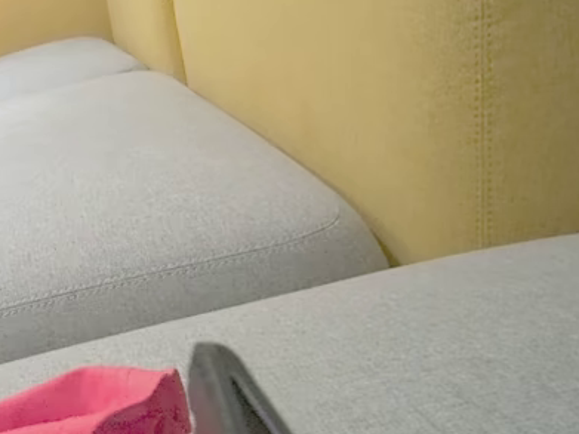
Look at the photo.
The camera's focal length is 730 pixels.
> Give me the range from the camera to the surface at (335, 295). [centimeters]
47.4
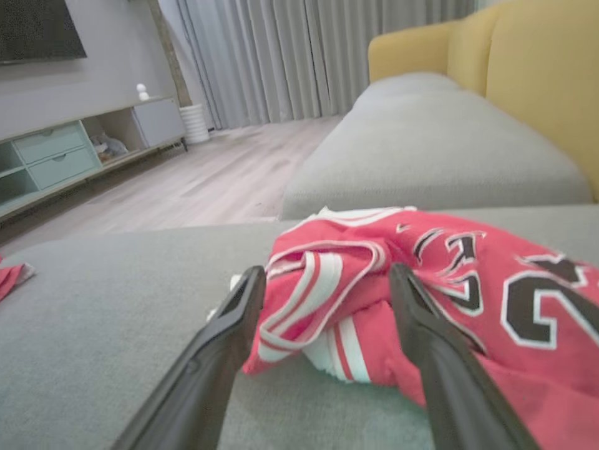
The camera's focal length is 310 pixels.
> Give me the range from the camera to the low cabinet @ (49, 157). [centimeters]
188.3
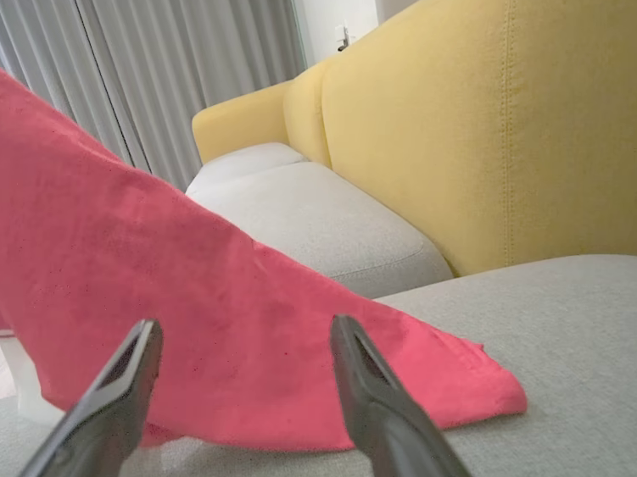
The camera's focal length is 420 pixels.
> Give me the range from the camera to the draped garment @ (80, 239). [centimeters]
21.6
